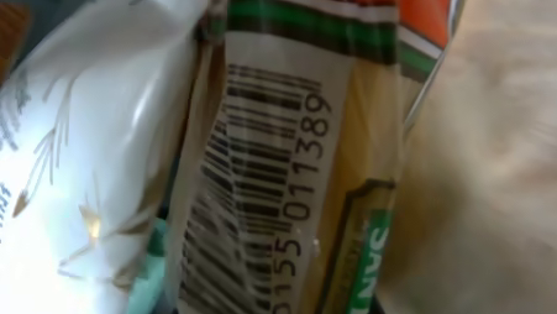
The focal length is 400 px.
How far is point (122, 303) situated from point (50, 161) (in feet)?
0.117

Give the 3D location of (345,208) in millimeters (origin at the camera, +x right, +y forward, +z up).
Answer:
(11, 68, -9)

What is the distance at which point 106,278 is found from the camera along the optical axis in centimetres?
8.9

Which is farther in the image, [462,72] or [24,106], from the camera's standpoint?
[462,72]

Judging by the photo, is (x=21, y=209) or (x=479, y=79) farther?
(x=479, y=79)

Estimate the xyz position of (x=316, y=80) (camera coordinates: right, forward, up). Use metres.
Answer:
(0.006, 0.066, 0.013)

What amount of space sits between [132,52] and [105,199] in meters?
0.032

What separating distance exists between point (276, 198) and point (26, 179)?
0.058 metres

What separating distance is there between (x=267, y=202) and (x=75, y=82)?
5.0 cm

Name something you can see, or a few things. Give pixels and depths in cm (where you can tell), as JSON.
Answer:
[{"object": "packet", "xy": [292, 144], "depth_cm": 6.7}, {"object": "white pouch", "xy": [45, 205], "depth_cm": 8.7}, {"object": "black barcode", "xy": [247, 218]}, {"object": "tan pouch", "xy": [527, 168]}]

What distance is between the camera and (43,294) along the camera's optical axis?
92 mm

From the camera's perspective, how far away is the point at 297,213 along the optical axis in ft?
0.223

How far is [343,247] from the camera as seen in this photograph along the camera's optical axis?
0.069 metres

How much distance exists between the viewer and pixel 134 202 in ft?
0.277

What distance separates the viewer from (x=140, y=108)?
0.263 ft

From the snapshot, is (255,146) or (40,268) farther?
(40,268)

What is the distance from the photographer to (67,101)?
0.274 feet

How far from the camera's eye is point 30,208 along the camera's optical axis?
88 mm
